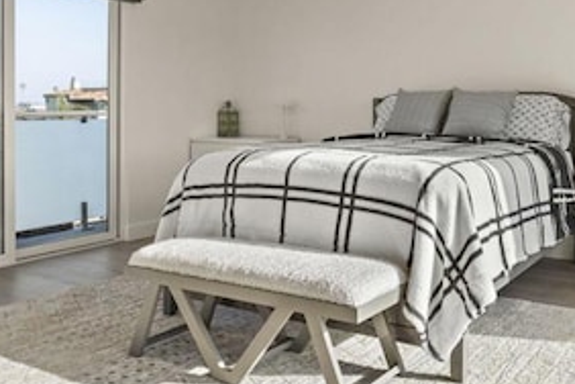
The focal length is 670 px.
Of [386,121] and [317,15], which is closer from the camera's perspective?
[386,121]

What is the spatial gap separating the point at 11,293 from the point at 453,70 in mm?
3197

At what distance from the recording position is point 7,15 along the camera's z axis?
4.70 metres

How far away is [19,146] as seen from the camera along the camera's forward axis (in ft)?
16.1

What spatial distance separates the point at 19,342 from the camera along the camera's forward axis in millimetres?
3222

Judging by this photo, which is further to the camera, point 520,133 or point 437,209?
point 520,133

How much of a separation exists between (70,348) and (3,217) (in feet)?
6.78

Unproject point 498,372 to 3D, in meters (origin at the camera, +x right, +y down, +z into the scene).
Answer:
(0.83, 0.70, 2.61)

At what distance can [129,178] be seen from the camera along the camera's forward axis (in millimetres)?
5510

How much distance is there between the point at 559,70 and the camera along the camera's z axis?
4301 mm

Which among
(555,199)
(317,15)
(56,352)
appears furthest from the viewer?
(317,15)

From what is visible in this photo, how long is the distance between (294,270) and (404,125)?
243 cm

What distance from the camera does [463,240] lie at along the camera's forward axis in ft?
8.46

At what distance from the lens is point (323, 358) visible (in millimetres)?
2347

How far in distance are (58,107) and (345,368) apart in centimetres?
333

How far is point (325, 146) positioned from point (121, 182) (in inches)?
95.8

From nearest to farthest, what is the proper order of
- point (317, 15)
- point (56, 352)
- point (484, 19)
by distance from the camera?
1. point (56, 352)
2. point (484, 19)
3. point (317, 15)

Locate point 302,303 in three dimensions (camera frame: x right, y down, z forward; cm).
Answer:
(7, 37, 233)

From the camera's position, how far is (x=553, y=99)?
161 inches

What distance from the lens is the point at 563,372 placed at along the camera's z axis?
8.40ft

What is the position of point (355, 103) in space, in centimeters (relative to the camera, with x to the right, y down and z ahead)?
(58, -74, 546)

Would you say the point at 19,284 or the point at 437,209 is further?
the point at 19,284

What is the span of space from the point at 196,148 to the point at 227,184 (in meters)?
2.86
